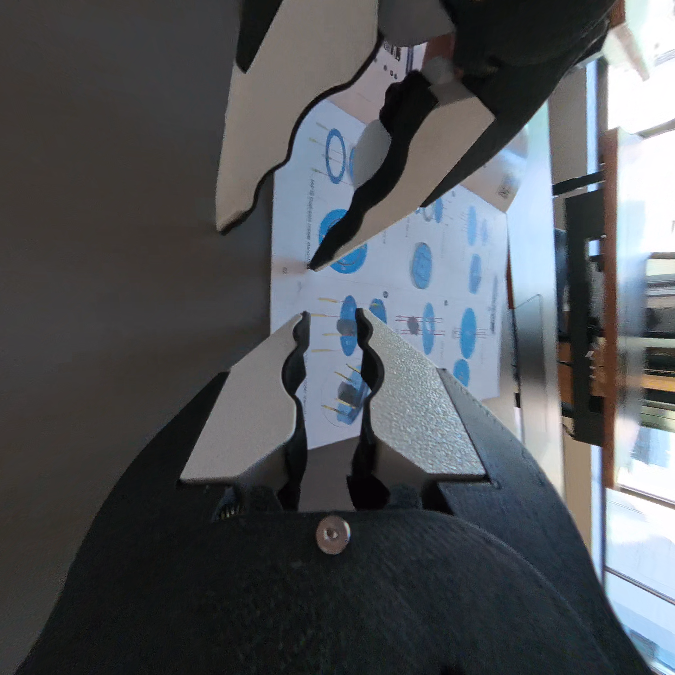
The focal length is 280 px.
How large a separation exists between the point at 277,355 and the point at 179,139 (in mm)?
107

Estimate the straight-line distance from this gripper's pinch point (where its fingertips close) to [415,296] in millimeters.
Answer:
102

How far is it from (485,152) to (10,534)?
8.71 inches

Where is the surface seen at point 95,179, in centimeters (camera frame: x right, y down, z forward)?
(-9.1, -5.9, 10.7)

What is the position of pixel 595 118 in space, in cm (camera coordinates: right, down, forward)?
(205.8, -174.9, 226.3)

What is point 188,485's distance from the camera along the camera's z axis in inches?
2.44

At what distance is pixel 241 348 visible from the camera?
0.14 metres

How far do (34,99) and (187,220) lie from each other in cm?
5.5

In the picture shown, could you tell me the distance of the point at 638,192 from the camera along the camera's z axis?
1.03 metres

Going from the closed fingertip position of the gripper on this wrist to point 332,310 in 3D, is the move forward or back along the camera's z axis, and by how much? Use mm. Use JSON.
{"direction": "forward", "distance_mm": 25}

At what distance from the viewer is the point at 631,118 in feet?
7.30

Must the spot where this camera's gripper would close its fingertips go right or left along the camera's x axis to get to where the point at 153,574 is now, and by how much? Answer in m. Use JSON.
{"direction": "left", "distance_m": 0.028}

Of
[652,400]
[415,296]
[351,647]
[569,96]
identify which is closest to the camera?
[351,647]

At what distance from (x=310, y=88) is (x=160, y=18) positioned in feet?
0.30

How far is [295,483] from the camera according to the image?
16.6cm

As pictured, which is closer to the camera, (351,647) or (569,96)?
(351,647)

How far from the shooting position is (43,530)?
0.10 meters

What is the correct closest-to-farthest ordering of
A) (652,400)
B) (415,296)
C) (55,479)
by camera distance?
1. (55,479)
2. (415,296)
3. (652,400)

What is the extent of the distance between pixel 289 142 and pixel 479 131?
0.07m

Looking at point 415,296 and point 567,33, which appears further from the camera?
point 415,296

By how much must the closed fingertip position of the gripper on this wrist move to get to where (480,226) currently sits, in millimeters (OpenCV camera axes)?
(147, -100, 135)

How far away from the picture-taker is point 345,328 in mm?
185

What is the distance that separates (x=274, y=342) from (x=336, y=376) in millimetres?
81

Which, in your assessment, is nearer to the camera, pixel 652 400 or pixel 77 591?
pixel 77 591

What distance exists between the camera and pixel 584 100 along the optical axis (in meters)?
2.15

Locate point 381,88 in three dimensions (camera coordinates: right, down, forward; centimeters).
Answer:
(3.0, -16.9, 19.1)

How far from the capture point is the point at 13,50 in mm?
93
